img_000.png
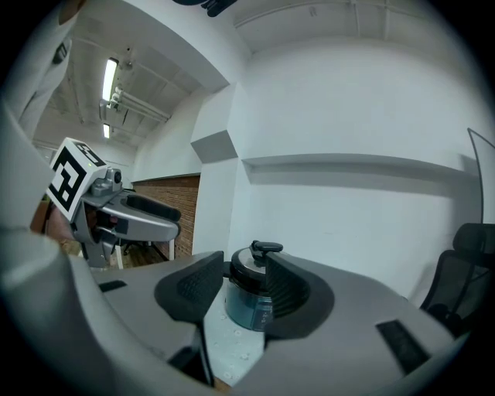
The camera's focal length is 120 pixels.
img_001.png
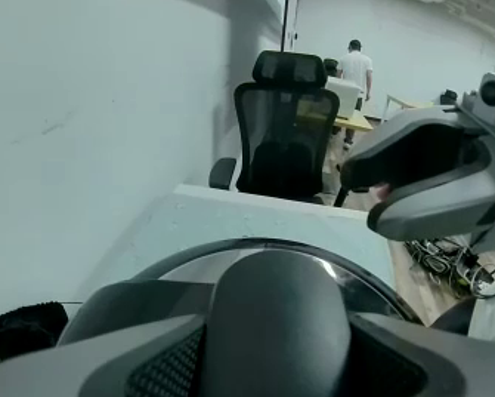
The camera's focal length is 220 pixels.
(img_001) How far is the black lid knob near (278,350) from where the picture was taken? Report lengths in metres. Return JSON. {"answer_m": 0.082}
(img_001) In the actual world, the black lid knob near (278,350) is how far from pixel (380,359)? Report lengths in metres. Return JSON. {"answer_m": 0.043}
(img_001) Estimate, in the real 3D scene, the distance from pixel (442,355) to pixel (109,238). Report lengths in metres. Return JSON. {"answer_m": 0.615}
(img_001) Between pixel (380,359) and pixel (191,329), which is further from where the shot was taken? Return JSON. {"answer": "pixel (191,329)"}
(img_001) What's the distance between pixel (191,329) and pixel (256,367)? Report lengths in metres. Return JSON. {"answer_m": 0.033}
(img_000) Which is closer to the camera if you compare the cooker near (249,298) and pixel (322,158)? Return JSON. {"answer": "cooker near (249,298)"}
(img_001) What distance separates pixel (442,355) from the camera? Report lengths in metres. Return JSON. {"answer_m": 0.047}
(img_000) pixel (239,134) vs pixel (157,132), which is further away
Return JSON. {"answer": "pixel (157,132)"}
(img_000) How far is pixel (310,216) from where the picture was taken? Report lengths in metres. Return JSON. {"answer_m": 0.673}
